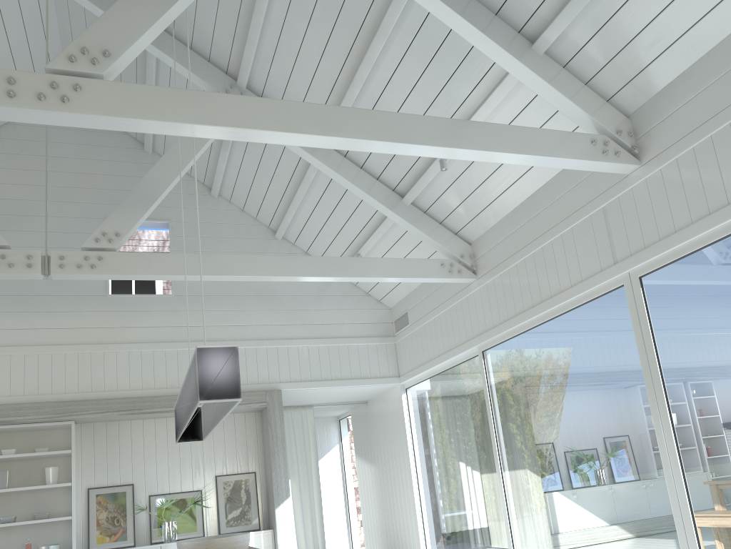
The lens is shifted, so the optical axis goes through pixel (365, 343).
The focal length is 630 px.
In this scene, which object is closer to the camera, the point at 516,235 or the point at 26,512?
the point at 516,235

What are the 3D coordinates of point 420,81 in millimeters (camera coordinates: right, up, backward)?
(444, 2132, -5118)

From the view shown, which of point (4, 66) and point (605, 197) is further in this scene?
point (4, 66)

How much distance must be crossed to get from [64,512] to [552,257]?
5973 millimetres

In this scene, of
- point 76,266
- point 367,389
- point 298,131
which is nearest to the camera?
point 298,131

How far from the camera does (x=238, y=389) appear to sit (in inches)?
121

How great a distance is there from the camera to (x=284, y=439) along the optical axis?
7.66 m

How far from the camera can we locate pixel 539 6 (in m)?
4.22

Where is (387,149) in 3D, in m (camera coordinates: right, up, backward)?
(0.14, 1.18, -3.81)

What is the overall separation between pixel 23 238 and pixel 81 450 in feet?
8.37

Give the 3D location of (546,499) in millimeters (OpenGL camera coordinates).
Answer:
(1603, -1377, -5574)

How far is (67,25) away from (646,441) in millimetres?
6975

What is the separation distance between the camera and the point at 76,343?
722cm

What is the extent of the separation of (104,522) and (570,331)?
5466 millimetres

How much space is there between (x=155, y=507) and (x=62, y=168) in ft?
13.9

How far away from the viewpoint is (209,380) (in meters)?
3.03

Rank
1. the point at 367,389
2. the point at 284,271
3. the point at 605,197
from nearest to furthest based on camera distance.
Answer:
the point at 605,197 → the point at 284,271 → the point at 367,389

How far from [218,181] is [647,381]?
221 inches

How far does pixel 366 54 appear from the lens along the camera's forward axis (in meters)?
5.05

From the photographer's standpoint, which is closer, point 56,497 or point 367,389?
point 56,497

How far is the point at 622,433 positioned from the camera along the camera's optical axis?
4682 millimetres

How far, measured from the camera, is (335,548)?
1070 centimetres

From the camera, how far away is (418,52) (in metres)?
4.89
